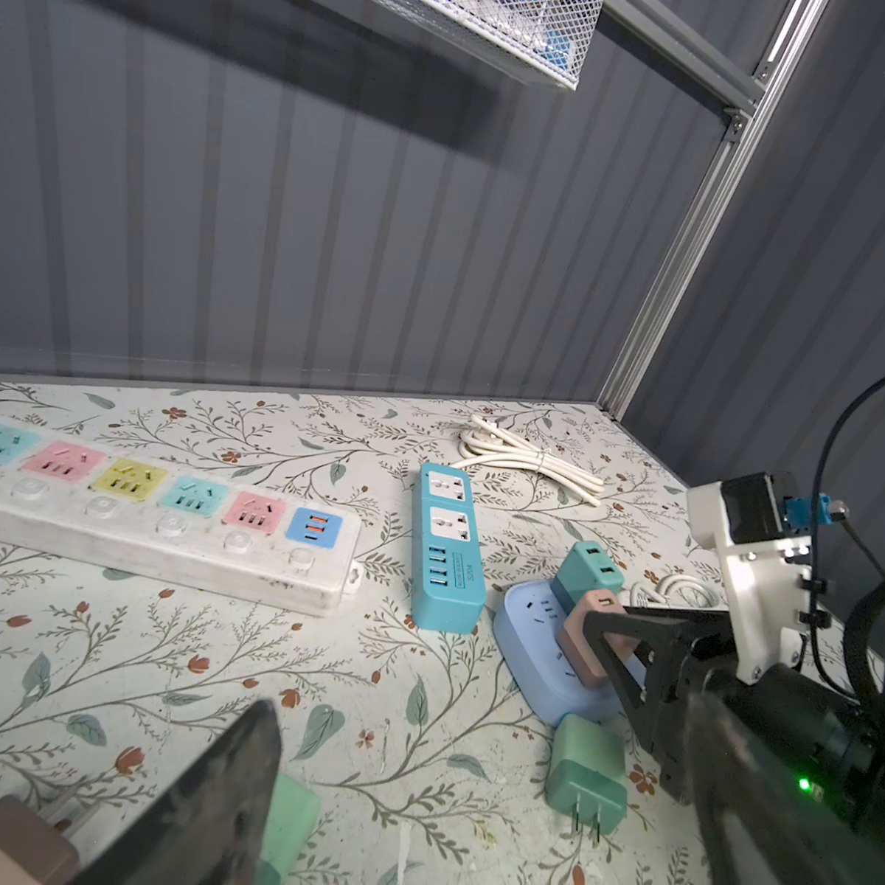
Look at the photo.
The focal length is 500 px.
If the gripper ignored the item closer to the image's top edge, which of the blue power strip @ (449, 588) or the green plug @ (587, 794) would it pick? the green plug
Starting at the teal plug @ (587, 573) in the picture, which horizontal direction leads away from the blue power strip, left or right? right
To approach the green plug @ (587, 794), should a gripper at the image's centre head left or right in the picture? right
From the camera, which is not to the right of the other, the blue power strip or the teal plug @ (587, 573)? the blue power strip
